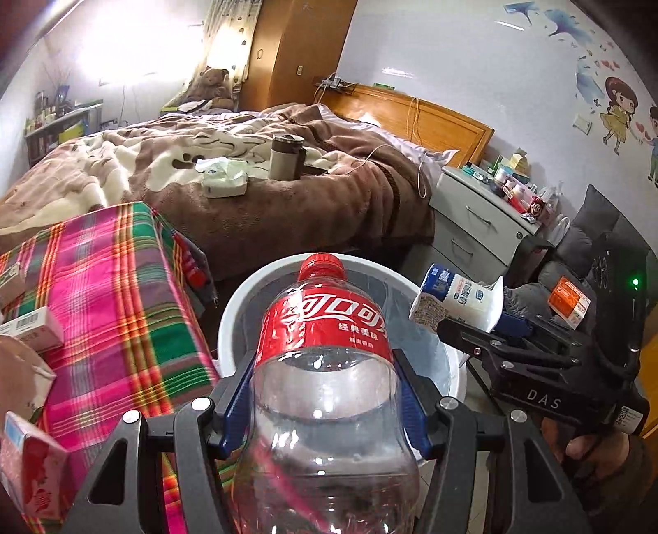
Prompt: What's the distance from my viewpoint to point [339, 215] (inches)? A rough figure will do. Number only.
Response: 25

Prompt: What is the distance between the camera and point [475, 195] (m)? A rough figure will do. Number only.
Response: 0.68

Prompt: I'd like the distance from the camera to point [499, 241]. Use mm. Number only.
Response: 658

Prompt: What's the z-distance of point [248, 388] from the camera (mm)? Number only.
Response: 92

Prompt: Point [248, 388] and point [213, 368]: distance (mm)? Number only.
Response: 107

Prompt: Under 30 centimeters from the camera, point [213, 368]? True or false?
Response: true

